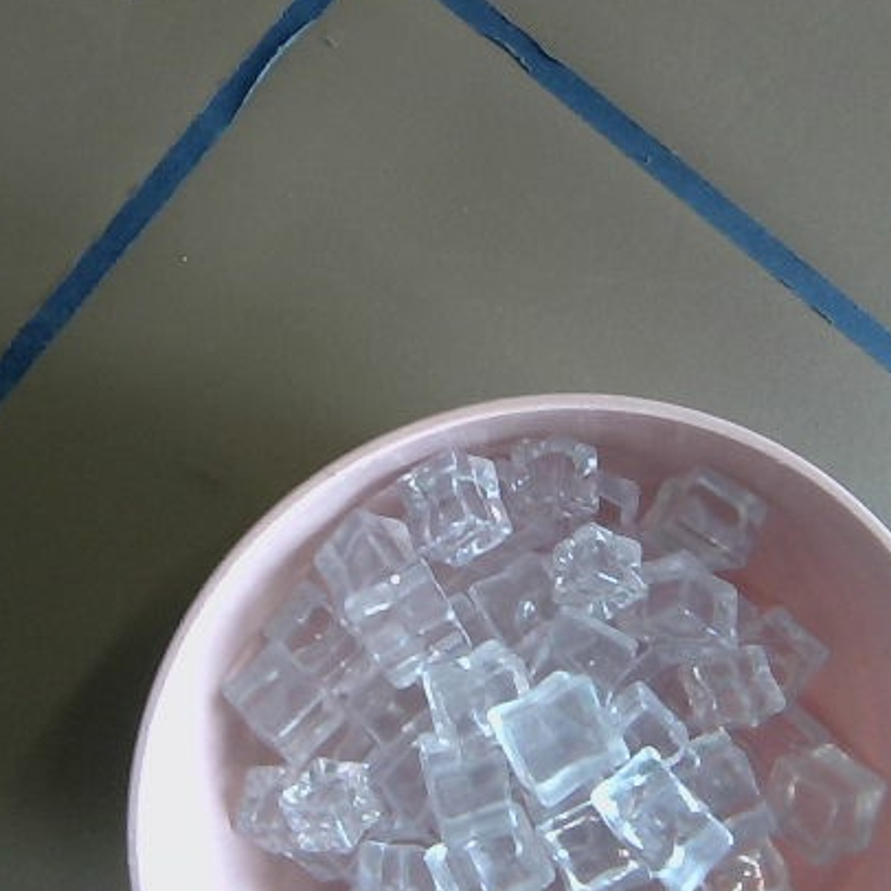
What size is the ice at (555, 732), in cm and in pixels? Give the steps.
True size ≈ 2.7 cm
Endpoints: (531, 690), (587, 785)
Apparent size = sqrt((587 - 531)^2 + (785 - 690)^2) = 110 px
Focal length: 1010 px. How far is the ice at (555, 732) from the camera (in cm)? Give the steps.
Distance = focal length * true size / apparent size = 1010 * 2.7 / 110 = 24.8 cm
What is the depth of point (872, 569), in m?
0.246
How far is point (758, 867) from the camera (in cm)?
27.6
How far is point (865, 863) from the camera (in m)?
0.273
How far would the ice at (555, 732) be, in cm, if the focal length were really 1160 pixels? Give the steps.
Distance = focal length * true size / apparent size = 1160 * 2.7 / 110 = 28.5 cm
